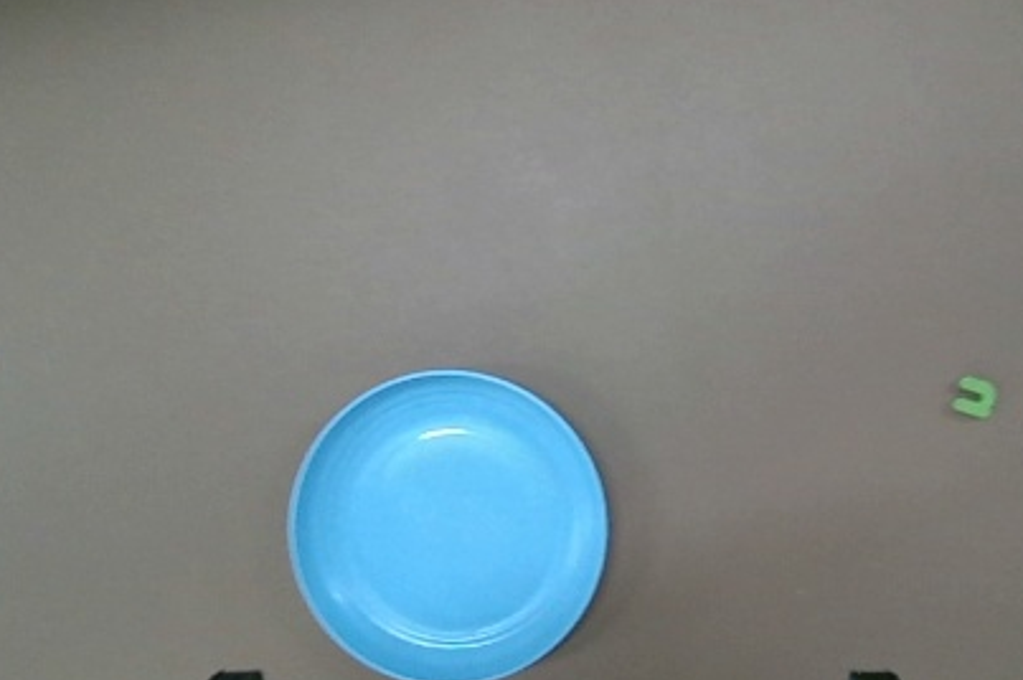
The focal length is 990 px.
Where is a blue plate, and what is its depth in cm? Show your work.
Position in the image: (448, 518)
Endpoints: (290, 529), (605, 529)
Size in the image = 605 - 290 = 315 px
Real size ~ 19.7 cm
Distance = focal length * real size / size in the image = 990 * 19.7 / 315 = 61.9 cm
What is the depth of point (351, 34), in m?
0.64
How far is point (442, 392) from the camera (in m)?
0.62
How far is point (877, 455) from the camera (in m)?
0.64
